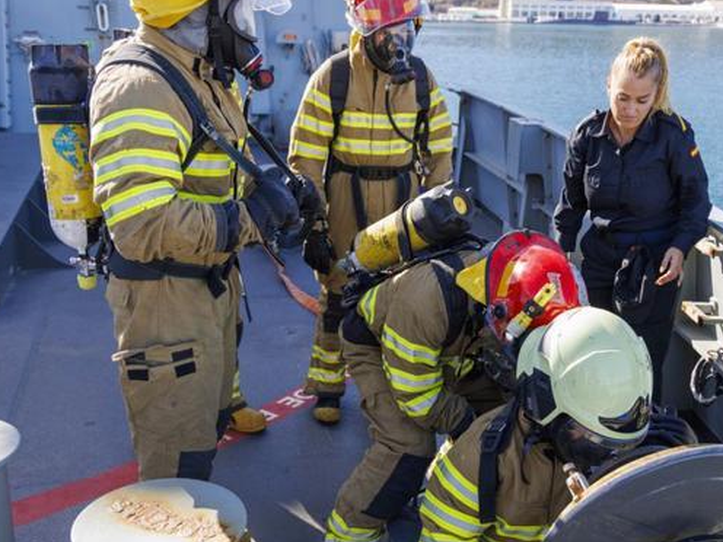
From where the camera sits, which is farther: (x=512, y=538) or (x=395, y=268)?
(x=395, y=268)

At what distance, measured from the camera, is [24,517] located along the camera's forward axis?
10.4 feet

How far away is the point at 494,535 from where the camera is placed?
2254mm

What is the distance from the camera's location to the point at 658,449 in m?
1.95

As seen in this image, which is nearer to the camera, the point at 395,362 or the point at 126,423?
the point at 395,362

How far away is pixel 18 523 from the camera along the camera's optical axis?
3141mm

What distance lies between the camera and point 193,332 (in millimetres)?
2529

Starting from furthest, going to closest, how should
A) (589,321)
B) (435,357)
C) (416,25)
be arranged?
(416,25)
(435,357)
(589,321)

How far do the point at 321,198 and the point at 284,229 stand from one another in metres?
0.43

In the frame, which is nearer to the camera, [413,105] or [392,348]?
[392,348]

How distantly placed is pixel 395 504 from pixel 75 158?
1.36 metres

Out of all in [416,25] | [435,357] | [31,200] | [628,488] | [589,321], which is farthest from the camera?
[31,200]

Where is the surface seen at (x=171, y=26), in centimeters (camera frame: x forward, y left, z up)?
(244, 51, 65)

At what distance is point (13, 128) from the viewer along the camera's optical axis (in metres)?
8.31

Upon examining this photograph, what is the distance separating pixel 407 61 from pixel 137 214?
1.65m

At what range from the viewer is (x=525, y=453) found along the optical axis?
2.14m

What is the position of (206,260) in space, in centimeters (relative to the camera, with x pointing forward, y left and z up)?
(253, 43, 3)

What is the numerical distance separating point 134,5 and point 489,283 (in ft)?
3.97

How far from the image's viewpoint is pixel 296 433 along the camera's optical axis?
3787 millimetres

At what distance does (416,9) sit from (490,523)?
81.5 inches

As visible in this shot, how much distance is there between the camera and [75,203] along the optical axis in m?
2.56

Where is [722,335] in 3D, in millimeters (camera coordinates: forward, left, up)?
(3374, -1336, -240)

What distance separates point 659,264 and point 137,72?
1926mm
